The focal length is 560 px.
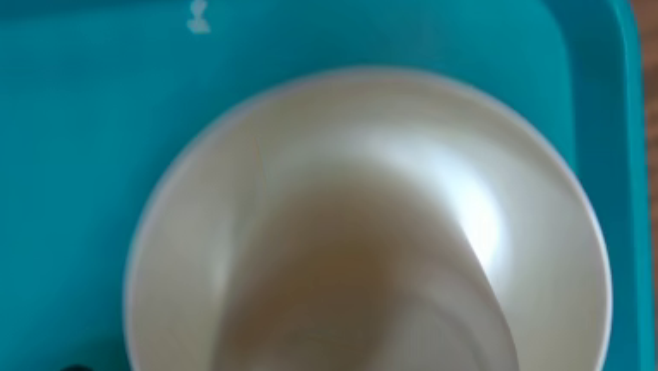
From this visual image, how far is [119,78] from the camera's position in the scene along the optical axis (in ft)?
0.582

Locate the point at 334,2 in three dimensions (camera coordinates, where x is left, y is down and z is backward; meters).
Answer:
(-0.002, -0.056, -0.172)

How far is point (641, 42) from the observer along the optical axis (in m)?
0.175

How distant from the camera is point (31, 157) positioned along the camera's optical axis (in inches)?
7.15

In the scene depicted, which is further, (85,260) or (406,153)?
(85,260)

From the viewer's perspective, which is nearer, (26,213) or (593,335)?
(593,335)

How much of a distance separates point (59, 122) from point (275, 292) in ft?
0.300

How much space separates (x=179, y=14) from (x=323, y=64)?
0.046m

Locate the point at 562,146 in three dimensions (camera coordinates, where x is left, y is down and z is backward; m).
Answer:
(-0.075, -0.012, -0.176)

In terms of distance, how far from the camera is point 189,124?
0.179 meters

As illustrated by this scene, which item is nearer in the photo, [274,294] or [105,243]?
[274,294]

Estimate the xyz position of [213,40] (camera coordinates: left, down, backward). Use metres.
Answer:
(0.035, -0.044, -0.175)

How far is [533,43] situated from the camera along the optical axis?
17.2 centimetres

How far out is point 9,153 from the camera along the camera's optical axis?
0.182 metres

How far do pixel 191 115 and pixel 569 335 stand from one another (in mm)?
127

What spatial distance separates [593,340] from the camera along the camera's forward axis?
5.30 inches

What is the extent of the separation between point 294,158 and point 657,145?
12.5cm

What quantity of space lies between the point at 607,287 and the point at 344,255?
0.066 m

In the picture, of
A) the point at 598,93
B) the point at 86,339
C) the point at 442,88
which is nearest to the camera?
the point at 442,88

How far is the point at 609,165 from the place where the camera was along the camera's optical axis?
0.553 feet

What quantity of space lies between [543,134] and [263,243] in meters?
0.097

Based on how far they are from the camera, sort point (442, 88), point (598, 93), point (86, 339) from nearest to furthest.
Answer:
point (442, 88)
point (598, 93)
point (86, 339)

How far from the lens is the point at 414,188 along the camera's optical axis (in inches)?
5.41
